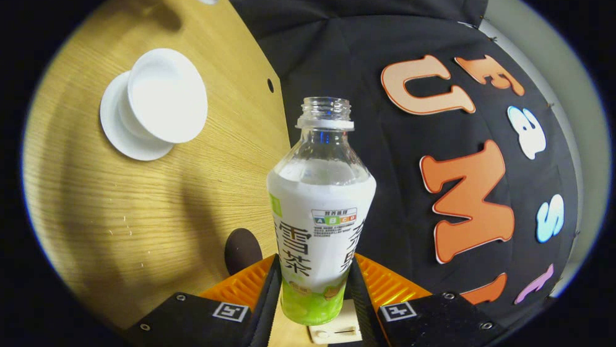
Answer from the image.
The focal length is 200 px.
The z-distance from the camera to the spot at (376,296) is 8 centimeters.
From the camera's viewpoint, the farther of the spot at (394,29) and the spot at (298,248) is the spot at (394,29).
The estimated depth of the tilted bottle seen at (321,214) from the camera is 9 centimeters.
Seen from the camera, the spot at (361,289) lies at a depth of 9 centimeters.
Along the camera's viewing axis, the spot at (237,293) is 8 centimeters out.
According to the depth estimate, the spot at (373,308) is 7 centimeters from the camera.
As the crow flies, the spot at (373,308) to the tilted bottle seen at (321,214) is 6 centimeters.
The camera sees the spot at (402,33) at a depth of 53 centimeters.
